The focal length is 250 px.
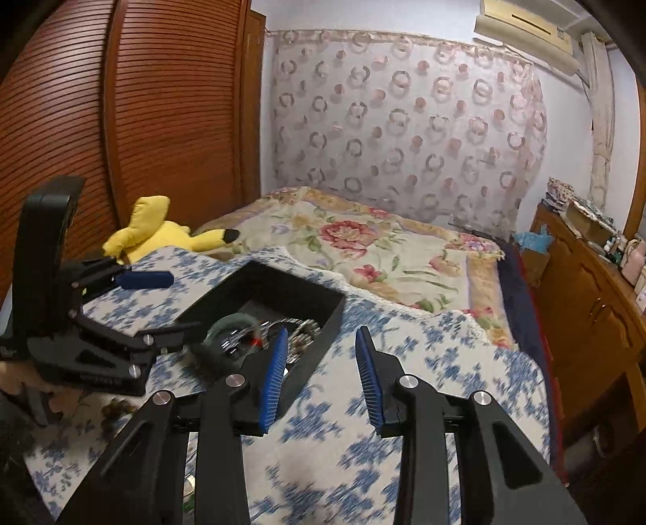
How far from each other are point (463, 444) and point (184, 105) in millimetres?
1198

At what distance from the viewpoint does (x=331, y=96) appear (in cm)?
165.2

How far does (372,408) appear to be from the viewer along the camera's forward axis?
7.6cm

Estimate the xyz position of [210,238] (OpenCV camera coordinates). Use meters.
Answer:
(-0.340, -0.103, 0.701)

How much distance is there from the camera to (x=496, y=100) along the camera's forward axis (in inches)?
45.46

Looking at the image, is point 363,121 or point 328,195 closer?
point 328,195

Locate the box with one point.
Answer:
(323, 319)

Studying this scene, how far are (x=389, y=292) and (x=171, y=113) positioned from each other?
108.9cm

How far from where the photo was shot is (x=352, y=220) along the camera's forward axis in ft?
4.086

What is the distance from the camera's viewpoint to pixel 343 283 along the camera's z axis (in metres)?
0.790

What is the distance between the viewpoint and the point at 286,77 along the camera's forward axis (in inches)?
65.05

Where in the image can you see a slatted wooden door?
(121, 121)

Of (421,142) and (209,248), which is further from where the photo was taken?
(421,142)

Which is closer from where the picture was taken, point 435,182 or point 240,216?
point 240,216

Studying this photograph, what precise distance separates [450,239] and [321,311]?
109.9 cm

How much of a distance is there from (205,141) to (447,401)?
1.243 m

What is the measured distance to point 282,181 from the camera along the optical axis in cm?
223.5

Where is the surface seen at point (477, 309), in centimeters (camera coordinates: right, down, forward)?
(53.2, 12.5, 72.3)

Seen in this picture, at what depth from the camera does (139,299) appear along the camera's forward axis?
11.99 inches
